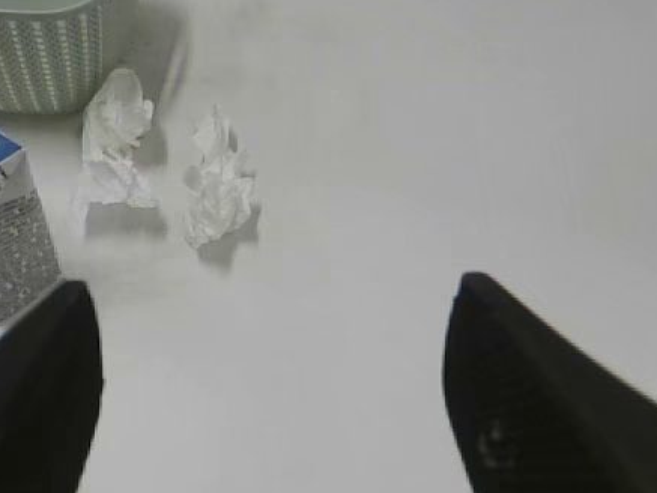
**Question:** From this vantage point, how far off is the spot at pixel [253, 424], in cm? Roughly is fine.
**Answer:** 34 centimetres

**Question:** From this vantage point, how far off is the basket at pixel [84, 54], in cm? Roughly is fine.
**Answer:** 38 centimetres

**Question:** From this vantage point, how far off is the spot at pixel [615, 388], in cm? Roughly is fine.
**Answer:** 9 centimetres

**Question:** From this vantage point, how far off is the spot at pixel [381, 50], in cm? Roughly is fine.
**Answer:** 49 centimetres

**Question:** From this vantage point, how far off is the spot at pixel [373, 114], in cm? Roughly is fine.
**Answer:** 46 centimetres

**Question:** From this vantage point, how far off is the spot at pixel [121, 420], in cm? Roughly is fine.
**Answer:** 34 centimetres

